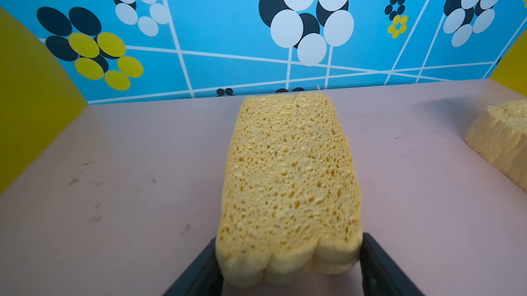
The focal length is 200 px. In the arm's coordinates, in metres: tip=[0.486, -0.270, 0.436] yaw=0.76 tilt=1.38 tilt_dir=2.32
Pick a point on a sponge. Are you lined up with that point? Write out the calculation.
Sponge: at (290, 226)
Spot straight below the gripper: (288, 243)
Offset right in the image ≈ 0.000 m
Offset up in the image ≈ -0.004 m
Image right, in the arm's axes = (cos(yaw), sin(yaw)) = (cos(0.76), sin(0.76)) = (0.725, 0.689)
Image up, in the arm's axes = (-sin(yaw), cos(yaw)) = (-0.689, 0.725)
Move = offset right * image right + offset up * image up = 0.000 * (0.725, 0.689) + (-0.004) * (-0.689, 0.725) = (0.003, -0.003) m
Target = tip + move = (0.486, -0.270) + (0.003, -0.003) = (0.489, -0.273) m
Distance to move = sqrt(0.003^2 + (-0.003)^2) = 0.004 m
Lined up (within 0.02 m)? 0.004 < 0.02, so yes
